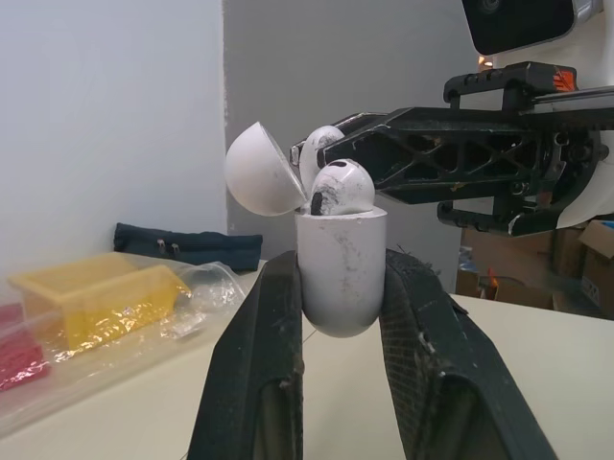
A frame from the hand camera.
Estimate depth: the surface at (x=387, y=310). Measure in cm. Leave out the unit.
8.2
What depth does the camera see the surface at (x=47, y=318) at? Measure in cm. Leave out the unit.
37.4
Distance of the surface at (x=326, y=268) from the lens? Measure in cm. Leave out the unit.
7.9
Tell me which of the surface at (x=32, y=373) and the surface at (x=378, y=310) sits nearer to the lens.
surface at (x=378, y=310)
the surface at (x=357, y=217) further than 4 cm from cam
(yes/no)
yes
